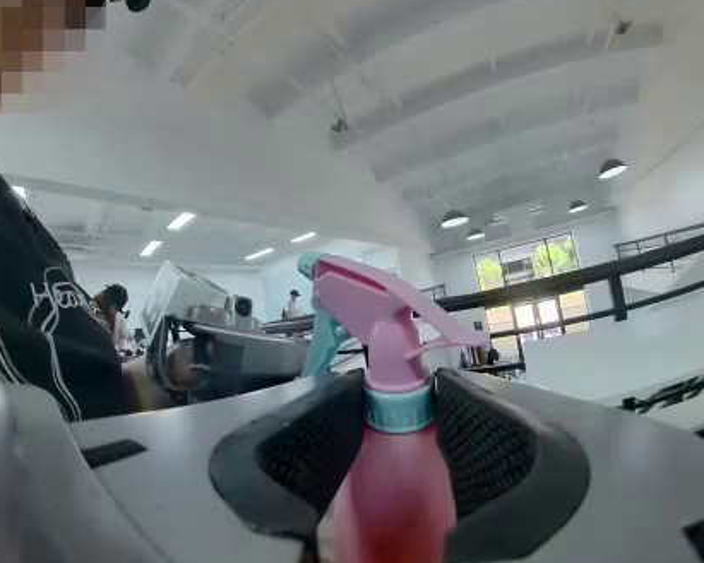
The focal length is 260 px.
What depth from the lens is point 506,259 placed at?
701.2 centimetres

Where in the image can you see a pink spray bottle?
[389,500]

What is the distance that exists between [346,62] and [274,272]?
7113 millimetres

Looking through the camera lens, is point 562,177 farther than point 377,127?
Yes

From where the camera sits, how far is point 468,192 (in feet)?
20.897

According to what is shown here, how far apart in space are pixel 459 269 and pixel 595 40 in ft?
22.198

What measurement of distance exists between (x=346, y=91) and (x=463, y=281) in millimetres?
6371

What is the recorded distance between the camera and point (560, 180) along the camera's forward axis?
549.3 cm

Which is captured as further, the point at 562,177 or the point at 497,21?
the point at 562,177

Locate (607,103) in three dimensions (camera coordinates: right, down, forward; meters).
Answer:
(4.859, -3.423, 2.768)

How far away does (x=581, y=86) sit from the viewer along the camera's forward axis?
262.2cm

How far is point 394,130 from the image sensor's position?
4201 millimetres

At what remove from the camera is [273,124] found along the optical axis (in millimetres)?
3600

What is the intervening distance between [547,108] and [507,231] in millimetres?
4065

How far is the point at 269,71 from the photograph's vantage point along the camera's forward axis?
2.541 m

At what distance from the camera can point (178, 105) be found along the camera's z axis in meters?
2.614

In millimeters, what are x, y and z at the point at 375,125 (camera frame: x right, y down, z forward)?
(331, -2641, 3912)

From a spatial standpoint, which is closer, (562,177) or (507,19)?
(507,19)
